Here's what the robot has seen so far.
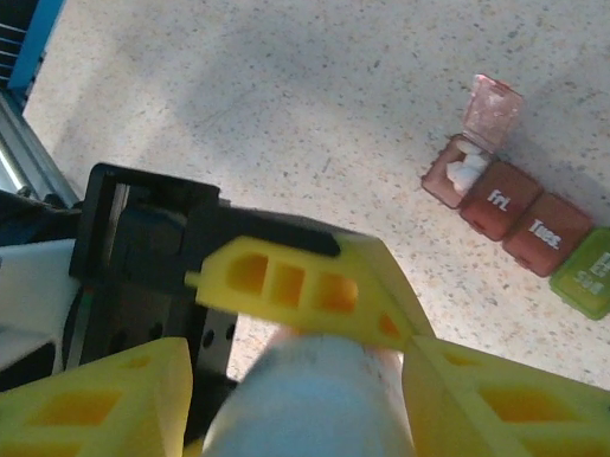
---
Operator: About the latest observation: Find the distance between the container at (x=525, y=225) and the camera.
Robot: roughly 242 mm
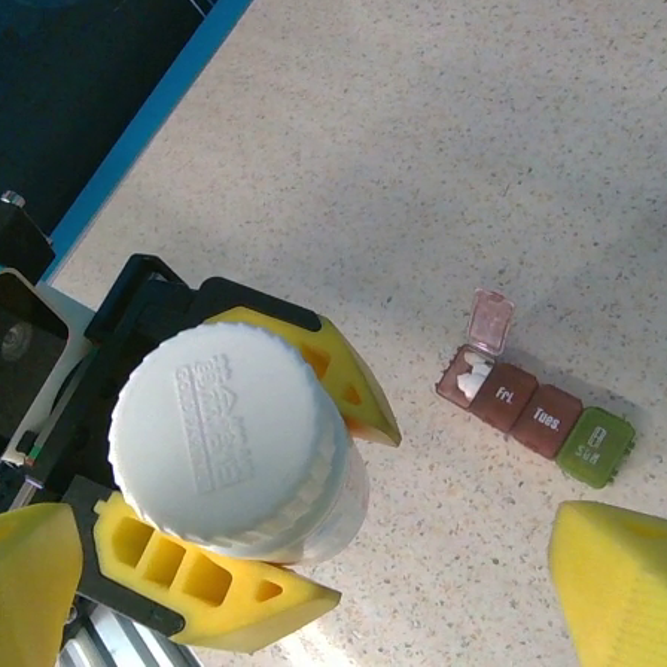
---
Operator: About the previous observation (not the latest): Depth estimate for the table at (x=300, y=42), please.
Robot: roughly 353 mm
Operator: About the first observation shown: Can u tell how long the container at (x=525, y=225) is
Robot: roughly 40 mm
